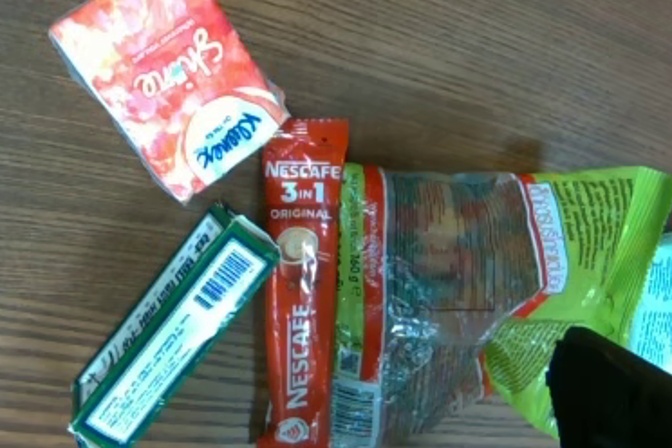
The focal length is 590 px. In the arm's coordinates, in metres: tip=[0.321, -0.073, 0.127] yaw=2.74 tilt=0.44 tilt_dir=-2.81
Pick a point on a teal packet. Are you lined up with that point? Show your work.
Teal packet: at (223, 261)
Going straight down, the gripper lands at: (139, 181)
Error right in the image ≈ 0.024 m
Error up in the image ≈ -0.023 m
Image right, in the arm's axes = (cos(yaw), sin(yaw)) = (cos(2.74), sin(2.74)) = (-0.920, 0.391)
Image up, in the arm's axes = (-sin(yaw), cos(yaw)) = (-0.391, -0.920)
Move = error right · image right + error up · image up = 0.024 · (-0.920, 0.391) + (-0.023) · (-0.391, -0.920) = (-0.013, 0.031) m
Target = tip + move = (0.321, -0.073) + (-0.013, 0.031) = (0.308, -0.042) m
Length of the move = √((-0.013)² + 0.031²) = 0.034 m
Lined up (within 0.02 m)? 0.034 ≥ 0.02, so no
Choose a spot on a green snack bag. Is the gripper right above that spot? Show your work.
Green snack bag: at (600, 208)
Going straight down, the gripper lands at: (139, 181)
Error right in the image ≈ 0.196 m
Error up in the image ≈ -0.017 m
Image right, in the arm's axes = (cos(yaw), sin(yaw)) = (cos(2.74), sin(2.74)) = (-0.920, 0.391)
Image up, in the arm's axes = (-sin(yaw), cos(yaw)) = (-0.391, -0.920)
Move = error right · image right + error up · image up = 0.196 · (-0.920, 0.391) + (-0.017) · (-0.391, -0.920) = (-0.174, 0.092) m
Target = tip + move = (0.321, -0.073) + (-0.174, 0.092) = (0.147, 0.019) m
Length of the move = √((-0.174)² + 0.092²) = 0.197 m
Lined up (within 0.02 m)? 0.197 ≥ 0.02, so no
